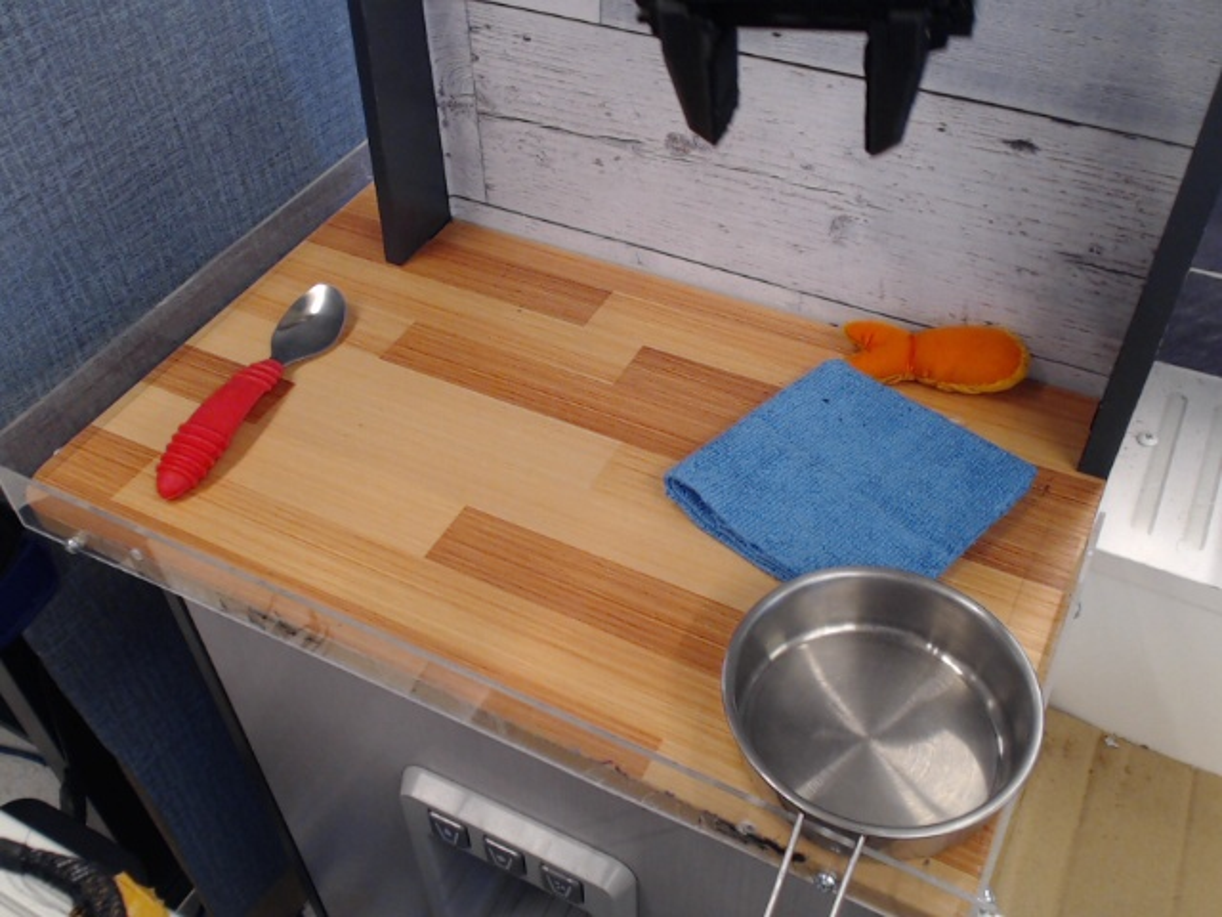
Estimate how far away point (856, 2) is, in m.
0.33
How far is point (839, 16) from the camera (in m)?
0.34
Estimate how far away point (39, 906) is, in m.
0.26
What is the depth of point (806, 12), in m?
0.34
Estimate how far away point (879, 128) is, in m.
0.35
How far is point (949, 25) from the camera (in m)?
0.33
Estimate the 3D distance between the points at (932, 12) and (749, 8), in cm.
5.4
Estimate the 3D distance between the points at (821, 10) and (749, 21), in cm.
2.3
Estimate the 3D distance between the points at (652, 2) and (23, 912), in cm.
29.6
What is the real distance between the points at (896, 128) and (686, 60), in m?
0.07
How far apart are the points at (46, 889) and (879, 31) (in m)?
0.30
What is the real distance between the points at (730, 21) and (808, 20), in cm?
2.4
